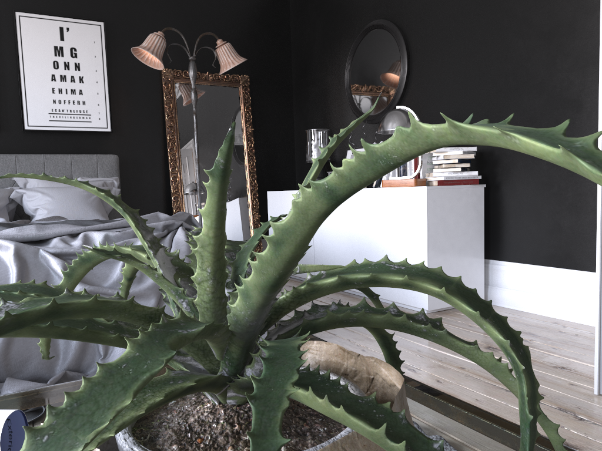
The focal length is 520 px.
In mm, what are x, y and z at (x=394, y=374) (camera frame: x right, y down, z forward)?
(70, 103, 387)

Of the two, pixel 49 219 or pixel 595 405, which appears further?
pixel 49 219

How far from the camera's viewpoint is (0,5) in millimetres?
4691

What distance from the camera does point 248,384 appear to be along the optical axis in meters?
0.32

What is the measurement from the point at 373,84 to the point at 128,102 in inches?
97.0

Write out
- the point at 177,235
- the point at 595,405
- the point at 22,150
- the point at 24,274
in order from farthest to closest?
the point at 22,150
the point at 177,235
the point at 24,274
the point at 595,405

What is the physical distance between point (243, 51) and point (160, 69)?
1347 millimetres

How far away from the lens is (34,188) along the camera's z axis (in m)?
4.45

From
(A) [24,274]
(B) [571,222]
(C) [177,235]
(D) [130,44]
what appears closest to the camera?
(A) [24,274]

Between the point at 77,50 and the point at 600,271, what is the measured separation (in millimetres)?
4806

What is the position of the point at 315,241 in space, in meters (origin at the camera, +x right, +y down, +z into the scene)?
(0.14, 0.05, 4.74)

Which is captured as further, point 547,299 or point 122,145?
point 122,145

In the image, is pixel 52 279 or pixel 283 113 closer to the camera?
pixel 52 279

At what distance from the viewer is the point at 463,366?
2559 millimetres

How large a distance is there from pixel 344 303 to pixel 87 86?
10.7 ft

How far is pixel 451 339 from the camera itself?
332 millimetres

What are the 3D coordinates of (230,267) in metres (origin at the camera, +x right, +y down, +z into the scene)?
(-0.06, 0.03, 0.44)

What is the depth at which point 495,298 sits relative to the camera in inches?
149

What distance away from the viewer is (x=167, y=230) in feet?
9.92

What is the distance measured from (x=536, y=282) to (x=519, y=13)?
181cm

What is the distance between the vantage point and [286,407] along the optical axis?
21cm

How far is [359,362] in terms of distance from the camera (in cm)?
43

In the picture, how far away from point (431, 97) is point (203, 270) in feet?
14.0
